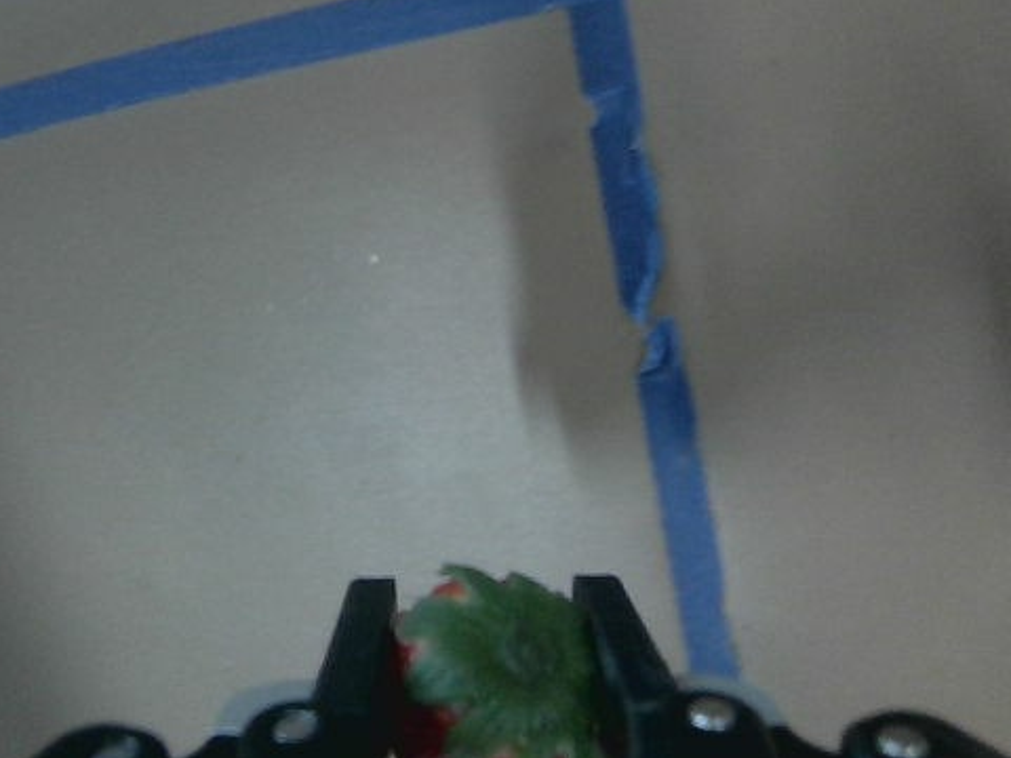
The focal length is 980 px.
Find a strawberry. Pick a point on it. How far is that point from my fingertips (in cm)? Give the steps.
Where the fingertips would meet: at (481, 637), depth ≈ 16.0 cm
Strawberry: at (496, 660), depth ≈ 13.2 cm
Ahead = object depth − fingertip depth = 13.2 − 16.0 = -2.8 cm
Right of the fingertips ≈ 0.0 cm
Down from the fingertips ≈ -0.7 cm
Total distance = √(ahead² + right² + down²) = √((-2.8)² + 0.0² + (-0.7)²) = 2.9 cm
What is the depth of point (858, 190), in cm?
16.5
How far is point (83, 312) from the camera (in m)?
0.211
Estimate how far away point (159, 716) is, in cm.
23.7
